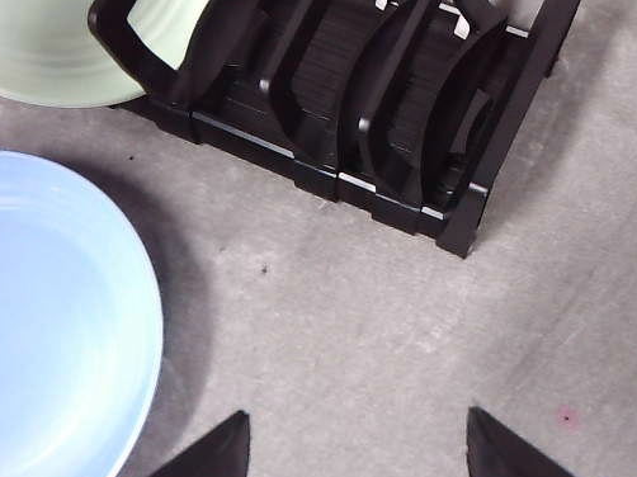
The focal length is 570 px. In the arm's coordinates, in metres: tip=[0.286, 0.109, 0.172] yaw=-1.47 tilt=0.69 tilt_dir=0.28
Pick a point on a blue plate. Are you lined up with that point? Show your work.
Blue plate: at (28, 357)
Where the gripper would land if it went straight down: (398, 451)
Offset right in the image ≈ -0.181 m
Offset up in the image ≈ 0.042 m
Image right, in the arm's axes = (cos(yaw), sin(yaw)) = (cos(-1.47), sin(-1.47)) = (0.101, -0.995)
Image up, in the arm's axes = (-sin(yaw), cos(yaw)) = (0.995, 0.101)
Move = offset right · image right + offset up · image up = -0.181 · (0.101, -0.995) + 0.042 · (0.995, 0.101) = (0.024, 0.184) m
Goal = tip + move = (0.286, 0.109) + (0.024, 0.184) = (0.310, 0.293) m
Distance to move = √(0.024² + 0.184²) = 0.186 m
Lined up (within 0.02 m)? 0.186 ≥ 0.02, so no
